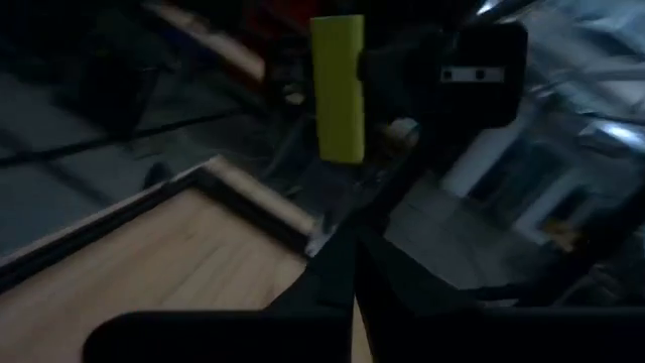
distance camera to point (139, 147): 2.21 meters
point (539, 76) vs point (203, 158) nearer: point (203, 158)
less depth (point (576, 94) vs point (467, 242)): point (576, 94)
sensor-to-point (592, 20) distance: 3.25 meters
